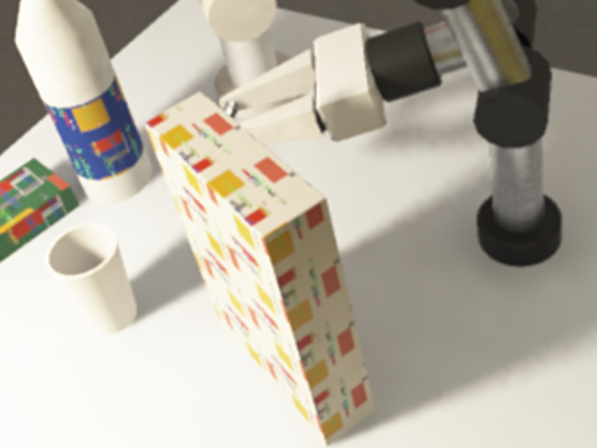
How far away from the viewer does the box at [267, 261] sit? Give it in metres. No need to be exact. -> 0.69
The bottle at [80, 89] — depth? Give it in metres. No need to be exact. -> 1.01
In terms of distance to the camera, which is greater: the spot at pixel [335, 375] or the cup at [98, 286]? -> cup at [98, 286]
Tell me which of the spot at pixel [306, 373] and the spot at pixel [137, 139] is more distant from the lens. -> spot at pixel [137, 139]
